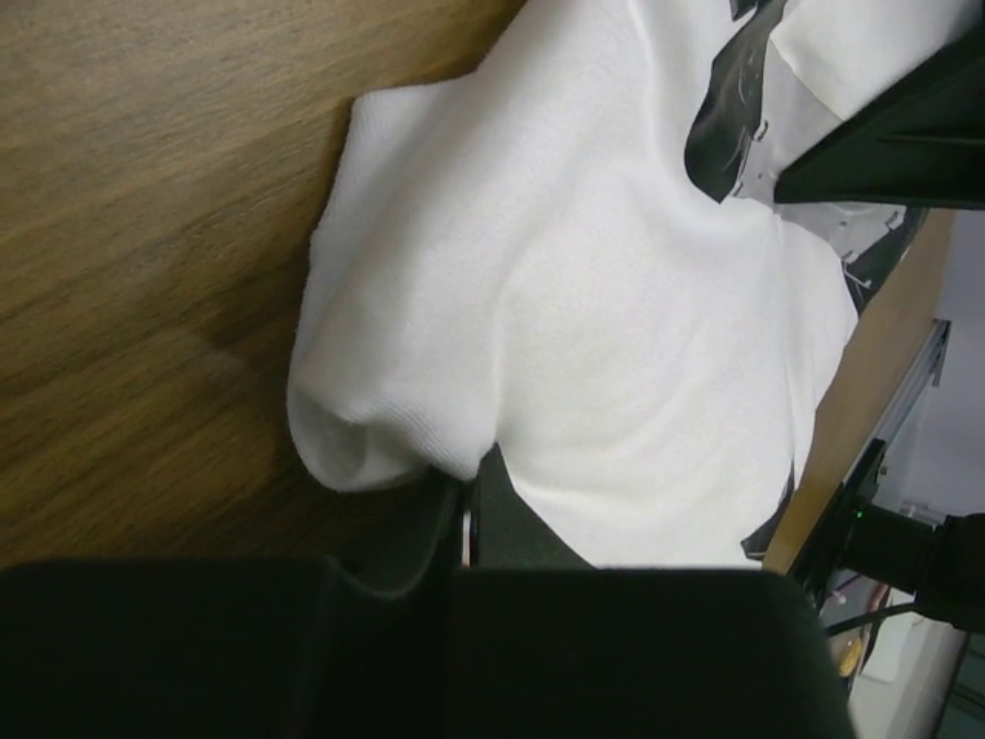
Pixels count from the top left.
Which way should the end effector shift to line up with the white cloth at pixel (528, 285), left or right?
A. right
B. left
A
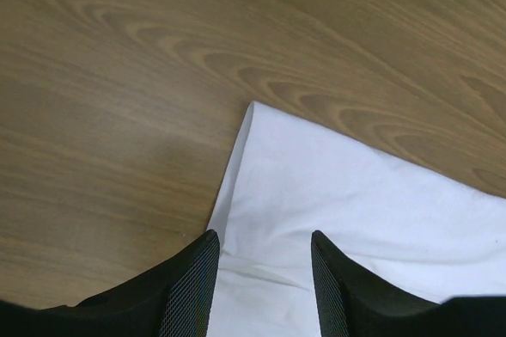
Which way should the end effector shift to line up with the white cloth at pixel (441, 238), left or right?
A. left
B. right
B
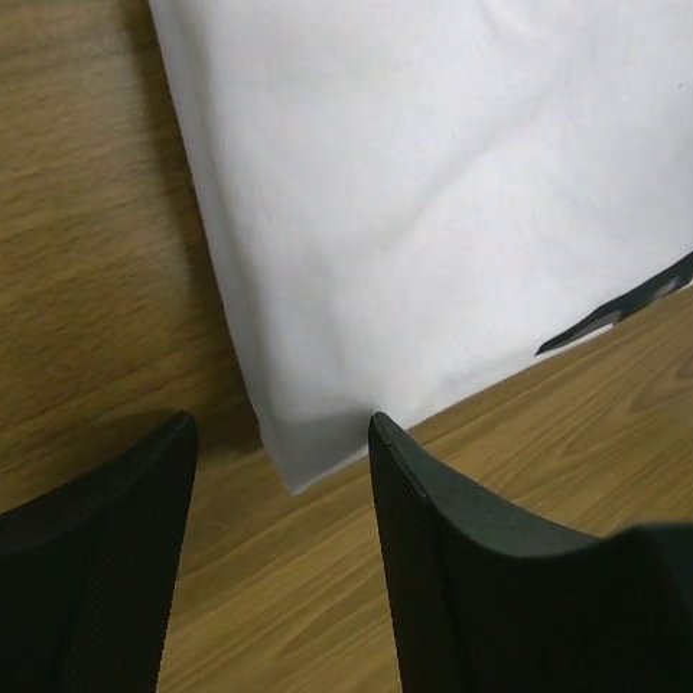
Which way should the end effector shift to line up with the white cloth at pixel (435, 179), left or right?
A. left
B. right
B
